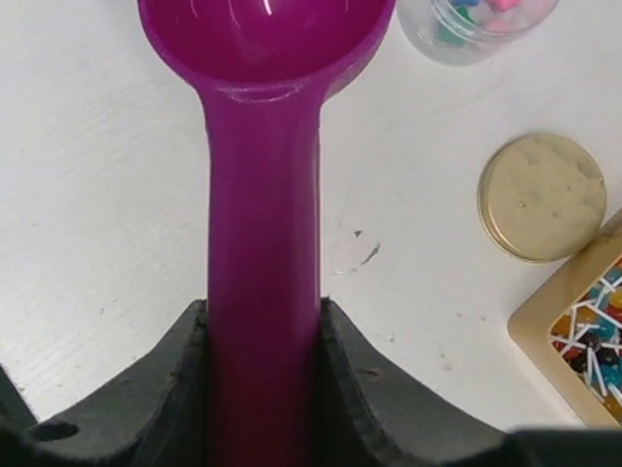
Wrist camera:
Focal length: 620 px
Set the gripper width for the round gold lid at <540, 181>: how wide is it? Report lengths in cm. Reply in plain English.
That'd be about 8.4 cm.
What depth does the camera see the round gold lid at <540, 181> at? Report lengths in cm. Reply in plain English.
The camera is 39.7 cm from the round gold lid at <540, 181>.
